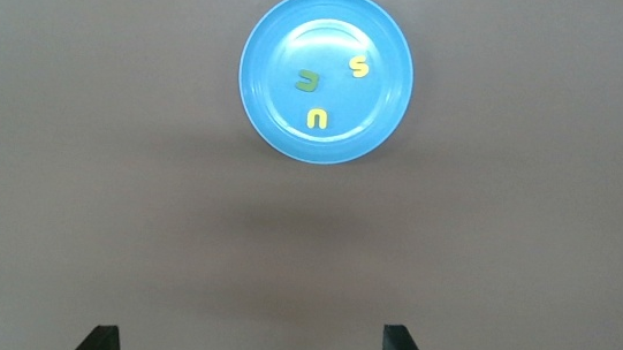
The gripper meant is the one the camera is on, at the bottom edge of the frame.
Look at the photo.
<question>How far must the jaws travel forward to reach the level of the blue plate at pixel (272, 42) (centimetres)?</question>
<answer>37 centimetres</answer>
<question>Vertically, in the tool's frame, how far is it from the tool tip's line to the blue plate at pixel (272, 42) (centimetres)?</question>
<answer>Up by 18 centimetres</answer>
